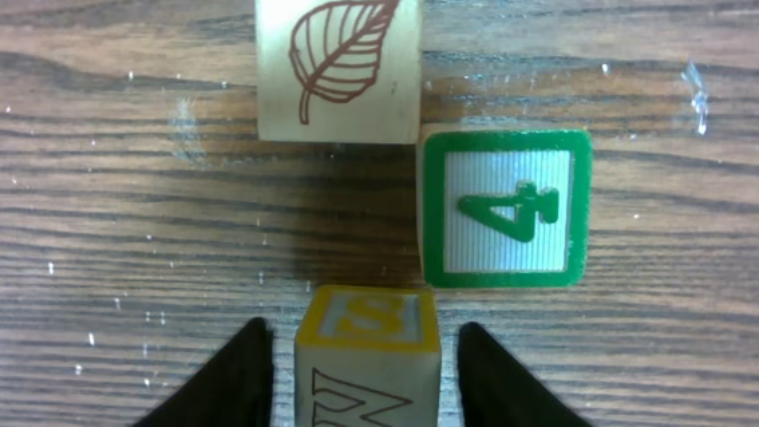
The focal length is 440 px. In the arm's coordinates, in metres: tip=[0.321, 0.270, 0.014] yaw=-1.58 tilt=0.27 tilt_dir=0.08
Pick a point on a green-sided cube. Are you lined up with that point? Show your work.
Green-sided cube: at (506, 178)
Spot straight below the gripper: (375, 343)
Error right in the image ≈ 0.024 m
Error up in the image ≈ 0.038 m
Image right, in the arm's axes = (cos(yaw), sin(yaw)) = (cos(-1.58), sin(-1.58)) = (-0.009, -1.000)
Image up, in the arm's axes = (-sin(yaw), cos(yaw)) = (1.000, -0.009)
Move = error right · image right + error up · image up = 0.024 · (-0.009, -1.000) + 0.038 · (1.000, -0.009) = (0.038, -0.024) m
New position = tip + move = (0.321, 0.270) + (0.038, -0.024) = (0.359, 0.246) m
Length of the move = √(0.038² + (-0.024)²) = 0.045 m
Lined up (within 0.02 m)? 0.045 ≥ 0.02, so no
